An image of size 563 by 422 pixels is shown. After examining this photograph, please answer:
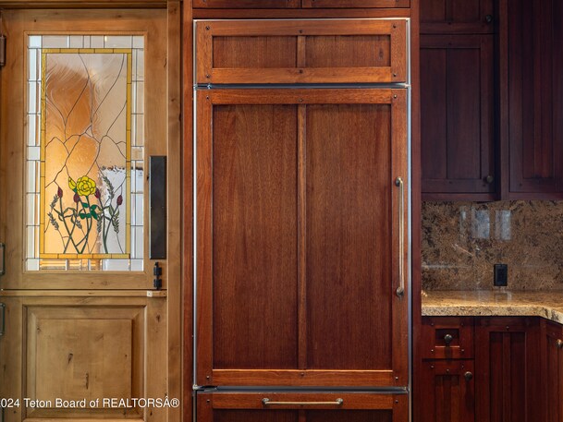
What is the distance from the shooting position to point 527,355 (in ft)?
7.31

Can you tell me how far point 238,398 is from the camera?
6.94ft

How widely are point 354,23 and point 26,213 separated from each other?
66.2 inches

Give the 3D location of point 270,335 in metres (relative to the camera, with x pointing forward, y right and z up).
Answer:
(2.11, -0.04, -0.49)

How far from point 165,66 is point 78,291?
111cm

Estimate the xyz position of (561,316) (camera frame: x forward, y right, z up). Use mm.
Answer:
(2018, 1051, -395)

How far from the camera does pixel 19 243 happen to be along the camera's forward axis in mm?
2470

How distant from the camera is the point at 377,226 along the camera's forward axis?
2108 mm

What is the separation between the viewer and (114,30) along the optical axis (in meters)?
2.47

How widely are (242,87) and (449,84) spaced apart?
1.06 metres

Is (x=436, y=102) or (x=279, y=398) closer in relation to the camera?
(x=279, y=398)

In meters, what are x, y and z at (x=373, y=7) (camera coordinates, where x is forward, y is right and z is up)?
(2.12, 0.36, 0.80)

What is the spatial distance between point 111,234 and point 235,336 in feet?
2.64

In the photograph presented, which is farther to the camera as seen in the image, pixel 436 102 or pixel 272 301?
pixel 436 102

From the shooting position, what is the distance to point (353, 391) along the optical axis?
6.94ft

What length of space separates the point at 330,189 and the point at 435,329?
29.0 inches

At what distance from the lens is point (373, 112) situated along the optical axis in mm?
2106

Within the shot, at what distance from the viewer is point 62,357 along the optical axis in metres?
2.47

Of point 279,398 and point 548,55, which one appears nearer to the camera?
point 279,398

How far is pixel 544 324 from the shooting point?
2.19 metres

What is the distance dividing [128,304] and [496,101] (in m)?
1.96
